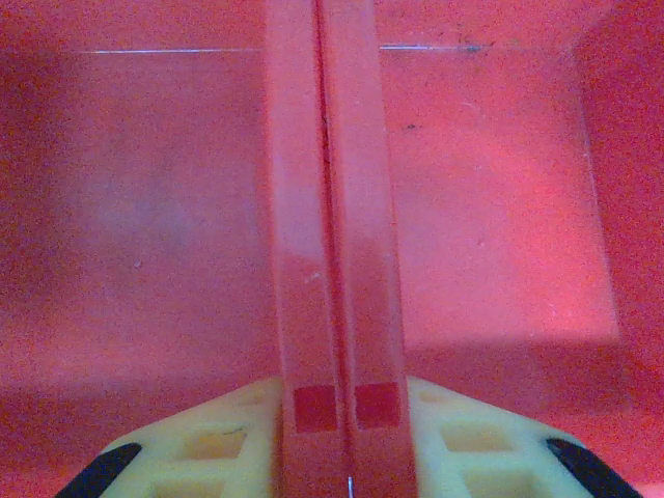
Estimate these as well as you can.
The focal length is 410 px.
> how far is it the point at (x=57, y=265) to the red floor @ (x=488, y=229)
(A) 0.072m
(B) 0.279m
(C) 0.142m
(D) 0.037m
(C) 0.142m
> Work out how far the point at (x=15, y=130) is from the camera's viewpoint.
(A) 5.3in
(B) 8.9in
(A) 5.3in
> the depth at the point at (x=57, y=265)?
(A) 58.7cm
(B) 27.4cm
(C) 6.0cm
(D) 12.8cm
(D) 12.8cm
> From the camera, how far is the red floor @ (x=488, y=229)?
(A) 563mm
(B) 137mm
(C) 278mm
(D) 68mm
(B) 137mm
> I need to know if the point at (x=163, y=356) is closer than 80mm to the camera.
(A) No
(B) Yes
(A) No
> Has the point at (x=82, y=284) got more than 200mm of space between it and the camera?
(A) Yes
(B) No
(B) No
